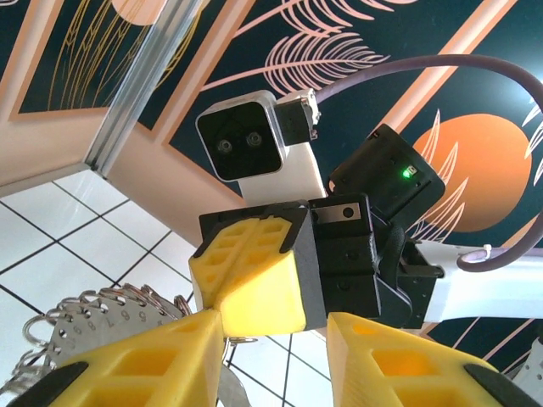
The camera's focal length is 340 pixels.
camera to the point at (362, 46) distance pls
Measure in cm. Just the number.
58.5

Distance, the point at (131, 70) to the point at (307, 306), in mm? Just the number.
621

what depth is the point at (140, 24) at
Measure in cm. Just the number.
55.2

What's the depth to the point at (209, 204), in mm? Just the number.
725

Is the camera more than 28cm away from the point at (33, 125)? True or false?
true

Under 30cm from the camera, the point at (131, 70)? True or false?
false

